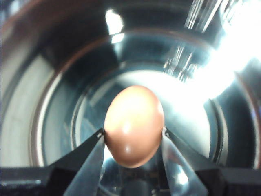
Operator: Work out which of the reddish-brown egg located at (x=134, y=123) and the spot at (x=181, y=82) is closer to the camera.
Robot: The reddish-brown egg located at (x=134, y=123)
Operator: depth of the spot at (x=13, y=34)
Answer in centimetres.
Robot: 12.9 centimetres
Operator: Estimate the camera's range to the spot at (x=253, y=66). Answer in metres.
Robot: 0.140 metres
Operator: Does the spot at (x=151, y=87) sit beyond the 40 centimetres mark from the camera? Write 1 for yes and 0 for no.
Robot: 0
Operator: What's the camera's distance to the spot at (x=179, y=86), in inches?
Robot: 7.4 inches
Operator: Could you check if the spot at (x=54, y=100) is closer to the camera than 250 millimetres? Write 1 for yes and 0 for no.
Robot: 1
